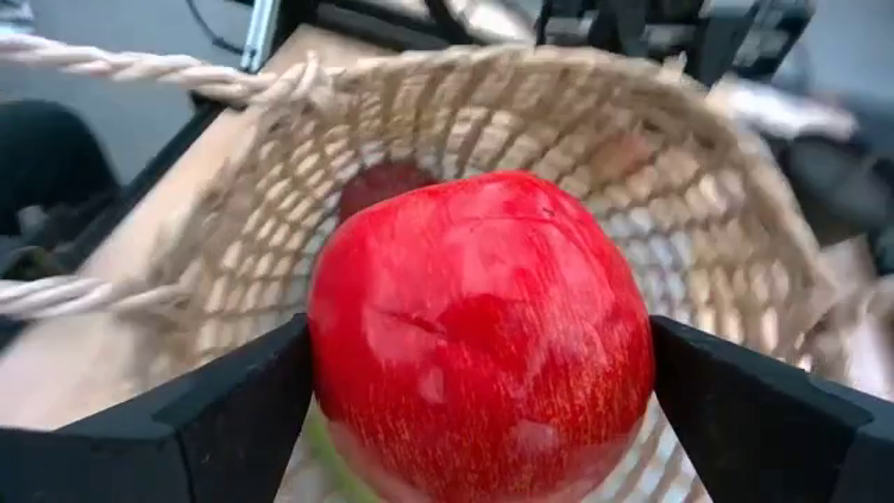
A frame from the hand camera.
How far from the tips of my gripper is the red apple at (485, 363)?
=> 1.1 in
